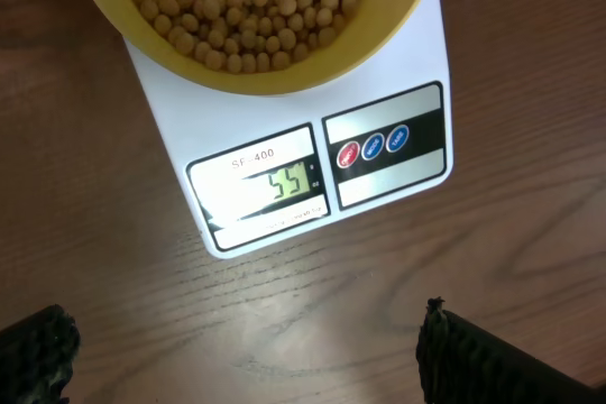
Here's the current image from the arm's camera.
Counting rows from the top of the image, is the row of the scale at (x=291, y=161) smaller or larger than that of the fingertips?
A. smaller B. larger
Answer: A
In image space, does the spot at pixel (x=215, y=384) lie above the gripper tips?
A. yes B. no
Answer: B
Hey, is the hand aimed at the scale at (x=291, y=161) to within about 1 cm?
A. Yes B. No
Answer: B
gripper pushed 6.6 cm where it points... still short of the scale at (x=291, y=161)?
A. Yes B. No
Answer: A
